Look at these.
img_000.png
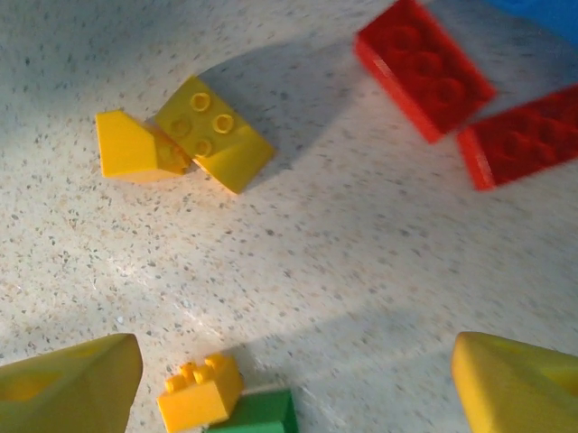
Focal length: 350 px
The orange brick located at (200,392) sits 9.7 cm from the gripper's fingertips.
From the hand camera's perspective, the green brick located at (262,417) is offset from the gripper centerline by 8.8 cm down.
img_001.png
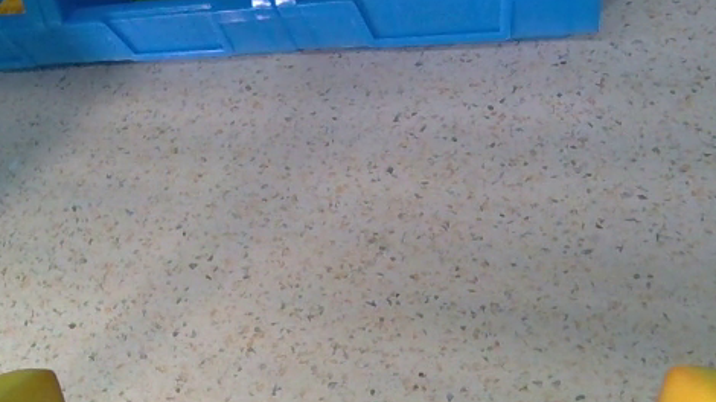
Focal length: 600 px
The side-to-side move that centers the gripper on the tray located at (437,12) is 3.9 cm to the right.
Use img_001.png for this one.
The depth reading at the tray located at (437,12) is 27.9 cm.
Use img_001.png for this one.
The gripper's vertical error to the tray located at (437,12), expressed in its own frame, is 1.8 cm up.
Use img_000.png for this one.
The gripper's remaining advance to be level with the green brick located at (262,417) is 4.1 cm.
